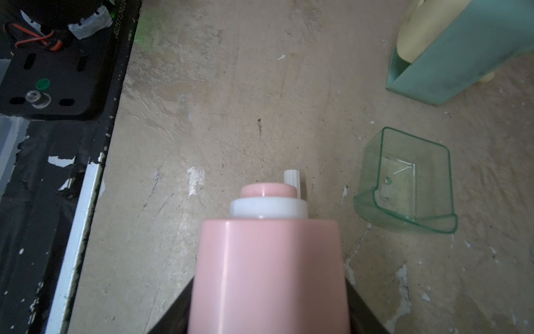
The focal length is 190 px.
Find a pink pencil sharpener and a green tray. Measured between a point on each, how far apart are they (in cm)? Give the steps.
Pink pencil sharpener: at (268, 260), depth ~ 5.8 cm
Green tray: at (410, 184), depth ~ 15.7 cm
Offset across the image ~ 12.2 cm
Depth offset = 15.7 - 5.8 = 9.9 cm
Straight-line distance = sqrt(offset across the image**2 + depth offset**2) = sqrt(12.2**2 + 9.9**2) = 15.7 cm
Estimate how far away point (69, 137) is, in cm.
14.8
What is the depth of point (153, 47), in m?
0.180
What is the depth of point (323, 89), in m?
0.178
